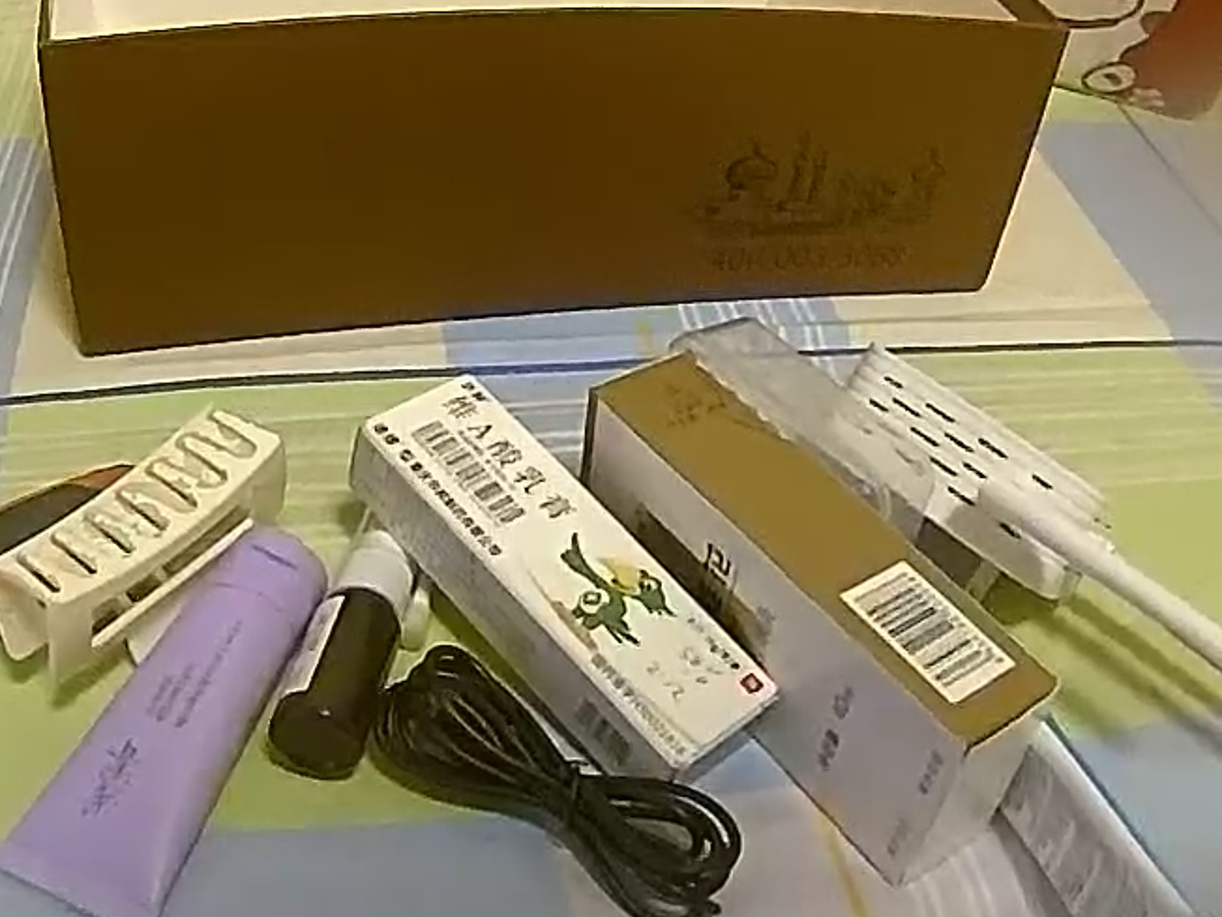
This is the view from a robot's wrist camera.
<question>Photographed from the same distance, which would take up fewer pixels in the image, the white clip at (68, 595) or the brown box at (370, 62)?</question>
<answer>The white clip.</answer>
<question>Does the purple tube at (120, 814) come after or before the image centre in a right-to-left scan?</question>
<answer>After.</answer>
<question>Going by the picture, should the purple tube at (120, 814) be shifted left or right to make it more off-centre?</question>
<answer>Left.</answer>
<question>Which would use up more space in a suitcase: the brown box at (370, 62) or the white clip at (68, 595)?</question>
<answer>The brown box.</answer>
